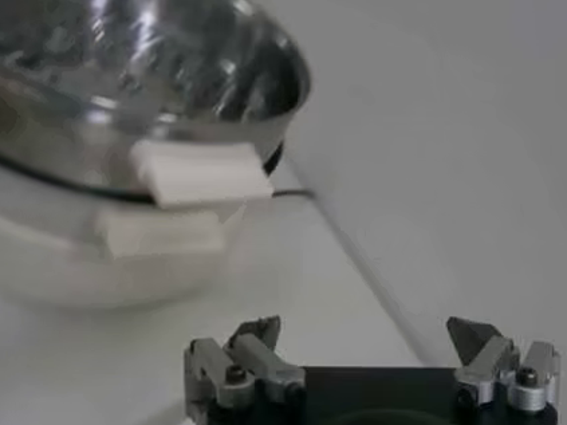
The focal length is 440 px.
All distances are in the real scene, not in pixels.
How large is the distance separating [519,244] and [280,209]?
279mm

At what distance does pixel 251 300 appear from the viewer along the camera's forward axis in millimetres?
448

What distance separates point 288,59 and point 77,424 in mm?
368

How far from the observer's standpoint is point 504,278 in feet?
1.412

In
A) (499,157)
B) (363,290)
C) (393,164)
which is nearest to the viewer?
(499,157)

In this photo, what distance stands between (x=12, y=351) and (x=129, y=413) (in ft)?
0.314

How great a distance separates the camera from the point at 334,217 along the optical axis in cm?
57.0

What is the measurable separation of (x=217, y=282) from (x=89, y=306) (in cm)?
11.4

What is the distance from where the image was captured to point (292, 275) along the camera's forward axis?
486 mm

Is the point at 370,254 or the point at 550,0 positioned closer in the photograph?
the point at 550,0

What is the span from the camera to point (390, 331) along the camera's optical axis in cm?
47.8

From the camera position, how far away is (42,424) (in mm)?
325

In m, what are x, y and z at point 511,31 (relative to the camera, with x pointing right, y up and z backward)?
(0.231, 0.184, -0.420)

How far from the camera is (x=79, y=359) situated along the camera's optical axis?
36.0 cm

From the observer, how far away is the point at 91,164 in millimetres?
317

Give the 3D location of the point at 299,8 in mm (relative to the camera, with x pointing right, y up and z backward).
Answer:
(28, 334, -728)

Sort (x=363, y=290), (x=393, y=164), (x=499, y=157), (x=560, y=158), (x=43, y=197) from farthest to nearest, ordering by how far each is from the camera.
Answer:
(x=393, y=164) > (x=363, y=290) > (x=499, y=157) > (x=560, y=158) > (x=43, y=197)

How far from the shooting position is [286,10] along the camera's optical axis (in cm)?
76.2

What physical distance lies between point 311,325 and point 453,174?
0.764 ft

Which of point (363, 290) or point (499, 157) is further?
point (363, 290)

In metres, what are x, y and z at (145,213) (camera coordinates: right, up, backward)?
(-0.104, -0.001, -0.353)

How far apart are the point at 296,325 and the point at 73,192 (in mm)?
235

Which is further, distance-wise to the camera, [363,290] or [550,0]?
[363,290]
